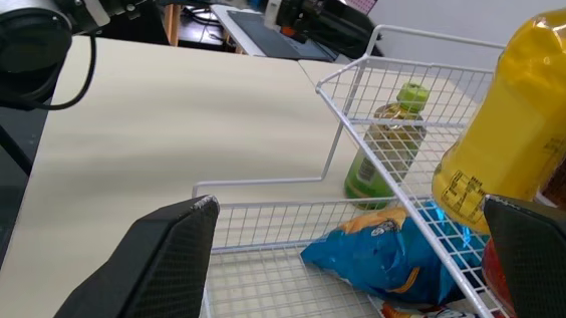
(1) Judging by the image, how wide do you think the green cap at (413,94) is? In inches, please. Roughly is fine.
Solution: 1
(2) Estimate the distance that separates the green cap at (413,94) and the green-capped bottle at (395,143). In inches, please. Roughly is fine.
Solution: 2
